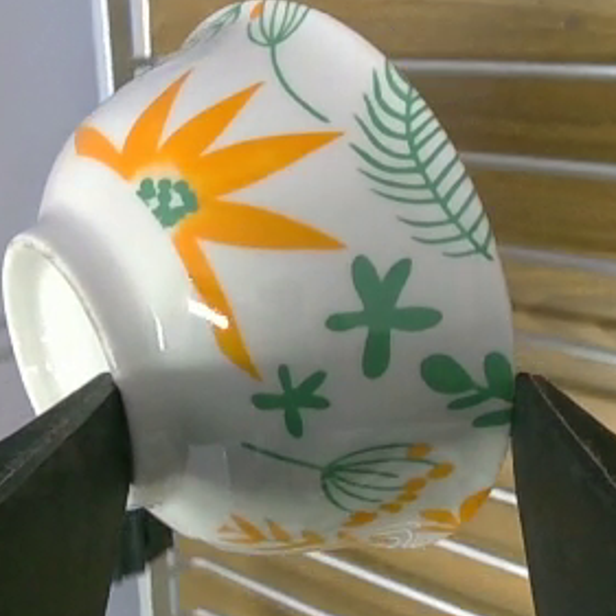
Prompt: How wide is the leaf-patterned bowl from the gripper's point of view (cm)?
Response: 9.7 cm

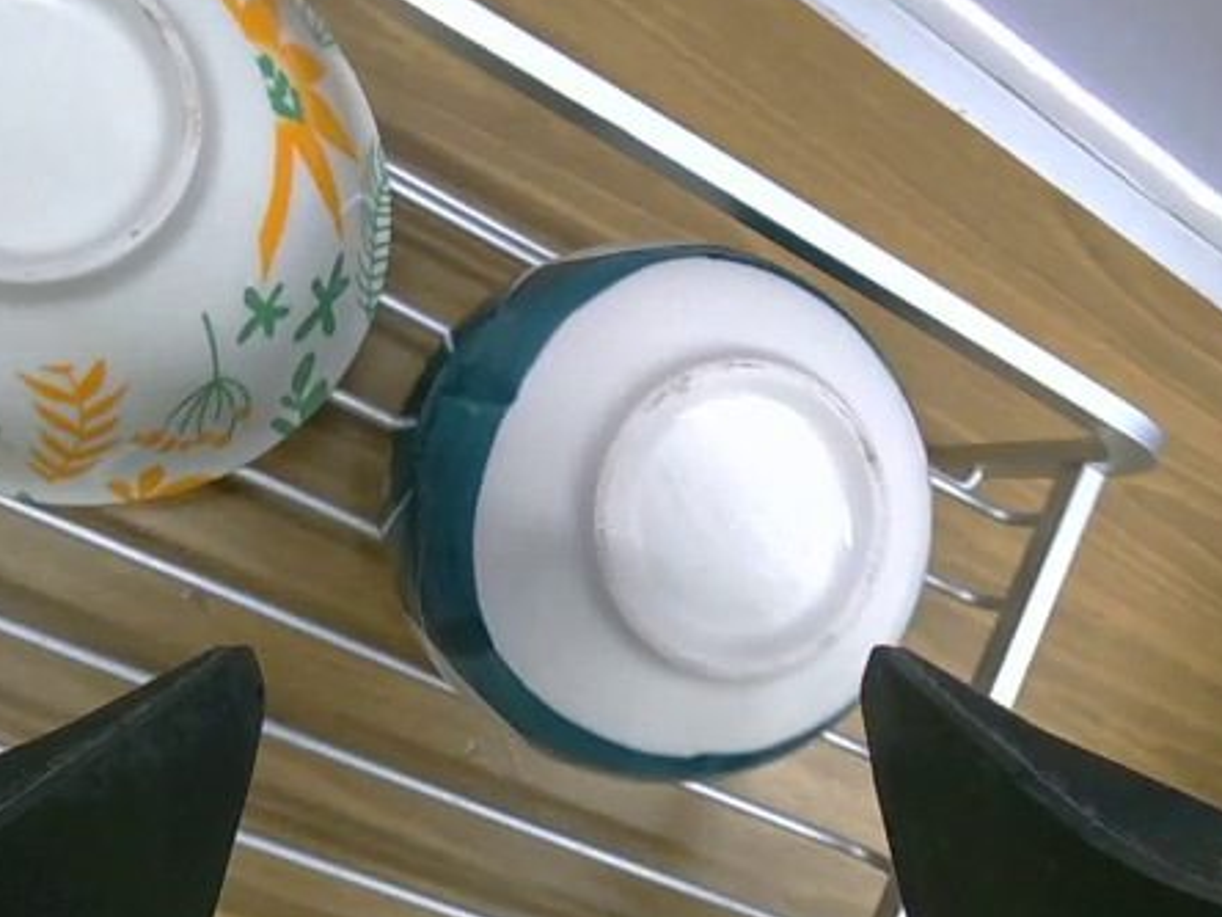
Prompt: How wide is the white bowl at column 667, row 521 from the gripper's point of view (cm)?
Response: 10.3 cm

